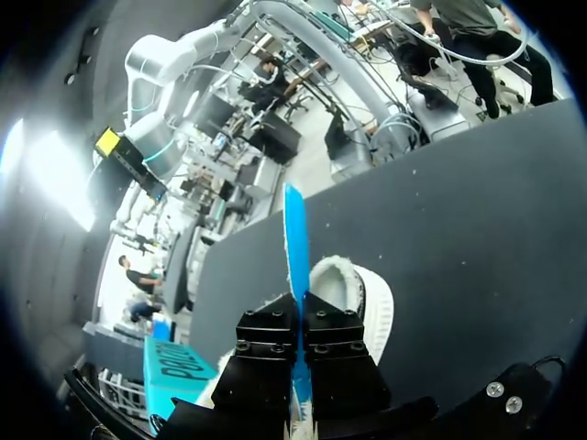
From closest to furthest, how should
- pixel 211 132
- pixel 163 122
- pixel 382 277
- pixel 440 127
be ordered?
1. pixel 382 277
2. pixel 163 122
3. pixel 440 127
4. pixel 211 132

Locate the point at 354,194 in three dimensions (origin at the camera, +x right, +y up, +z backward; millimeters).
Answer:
(70, 39, -237)

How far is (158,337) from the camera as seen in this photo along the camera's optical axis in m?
0.916

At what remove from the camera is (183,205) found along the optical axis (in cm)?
355.8

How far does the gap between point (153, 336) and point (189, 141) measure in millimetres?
1760

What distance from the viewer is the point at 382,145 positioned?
87.2cm

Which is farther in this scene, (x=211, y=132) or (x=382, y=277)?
(x=211, y=132)

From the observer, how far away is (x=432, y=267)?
13.4 cm

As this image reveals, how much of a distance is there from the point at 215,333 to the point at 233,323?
97mm

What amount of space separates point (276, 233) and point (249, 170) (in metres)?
1.793

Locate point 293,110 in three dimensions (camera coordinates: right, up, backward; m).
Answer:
(-0.090, 2.013, -2.966)

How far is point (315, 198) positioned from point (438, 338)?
0.808 feet

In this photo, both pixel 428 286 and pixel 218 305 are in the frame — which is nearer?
pixel 428 286

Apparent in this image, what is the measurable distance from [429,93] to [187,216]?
445.9 cm

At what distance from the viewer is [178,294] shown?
38.58 inches

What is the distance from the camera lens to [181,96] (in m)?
3.475

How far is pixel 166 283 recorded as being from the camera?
1.620 metres

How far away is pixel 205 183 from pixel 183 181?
465 mm

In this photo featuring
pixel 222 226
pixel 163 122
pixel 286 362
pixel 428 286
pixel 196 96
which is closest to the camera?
pixel 286 362

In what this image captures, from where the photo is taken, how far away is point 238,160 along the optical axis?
221.4 centimetres

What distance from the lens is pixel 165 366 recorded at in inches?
8.78

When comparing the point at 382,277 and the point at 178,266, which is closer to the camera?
the point at 382,277

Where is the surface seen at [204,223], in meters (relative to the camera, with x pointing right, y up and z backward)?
(-0.652, 0.017, -1.236)
